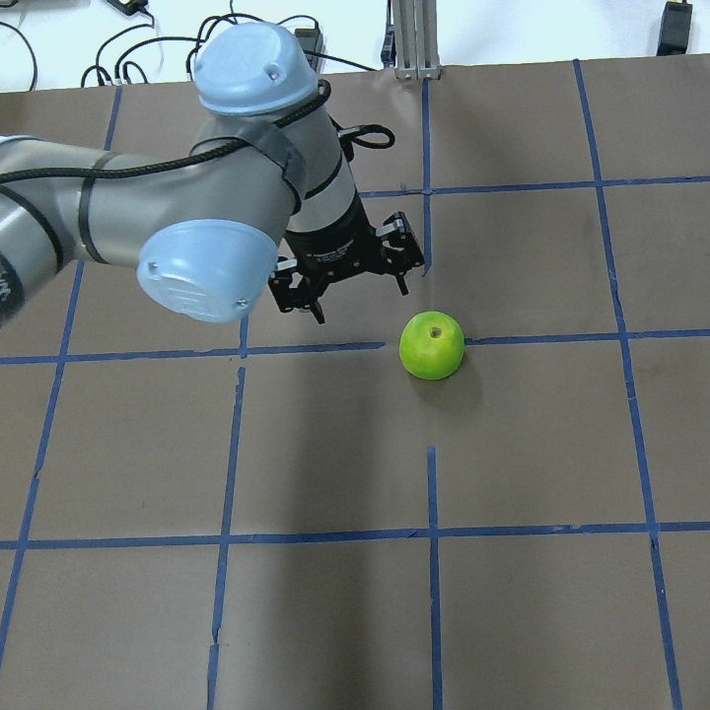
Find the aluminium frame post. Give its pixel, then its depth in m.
(415, 31), 0.987 m
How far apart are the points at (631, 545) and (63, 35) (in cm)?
130.6
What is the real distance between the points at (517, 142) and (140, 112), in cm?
58.9
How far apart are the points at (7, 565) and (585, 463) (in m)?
0.681
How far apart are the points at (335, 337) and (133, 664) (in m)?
0.437
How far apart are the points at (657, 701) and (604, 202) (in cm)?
61.8
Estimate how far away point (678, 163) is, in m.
0.983
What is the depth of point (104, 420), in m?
0.864
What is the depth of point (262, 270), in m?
0.435
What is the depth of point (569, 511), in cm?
78.9
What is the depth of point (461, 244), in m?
0.945
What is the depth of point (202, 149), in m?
0.438
